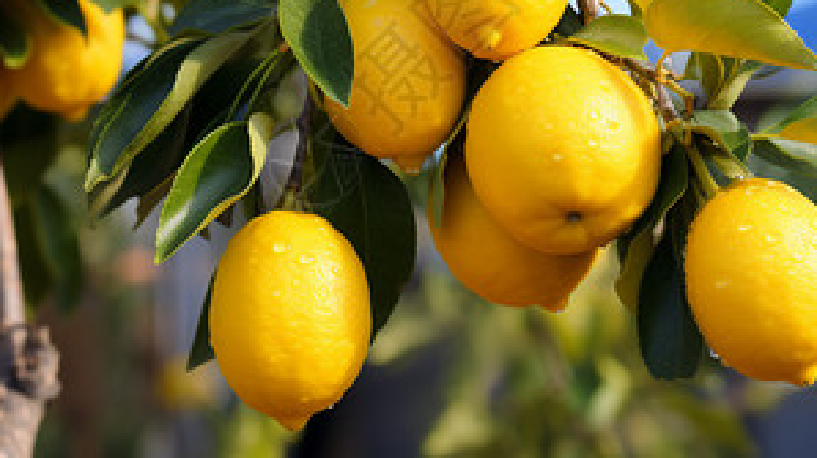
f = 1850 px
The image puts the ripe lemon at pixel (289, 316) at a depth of 0.701 m.
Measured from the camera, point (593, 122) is 0.692 m away.
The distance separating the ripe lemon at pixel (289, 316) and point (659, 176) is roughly 0.156 m.
